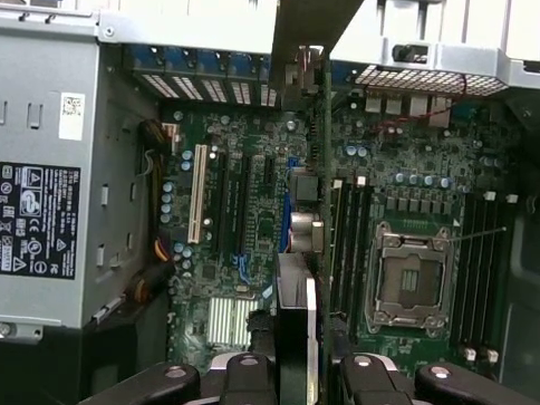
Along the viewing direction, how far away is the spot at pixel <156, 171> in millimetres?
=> 372 mm
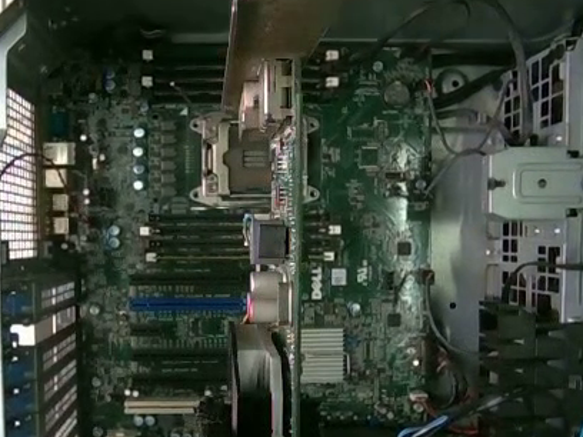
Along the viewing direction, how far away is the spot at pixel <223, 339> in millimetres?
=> 448 mm
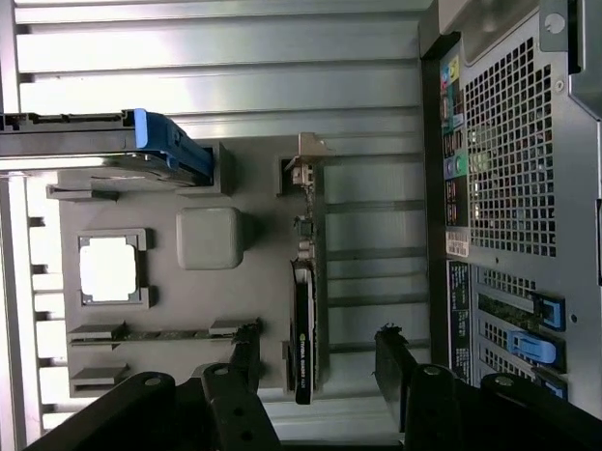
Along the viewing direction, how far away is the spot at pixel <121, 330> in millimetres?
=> 305 mm
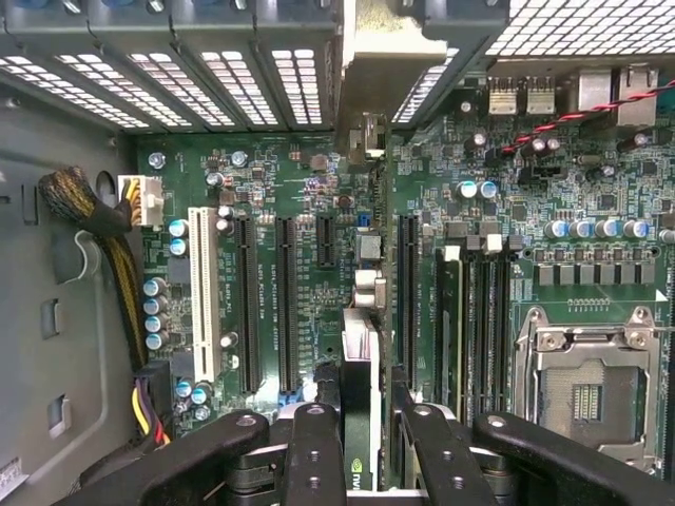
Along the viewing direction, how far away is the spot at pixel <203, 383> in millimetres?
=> 215 mm
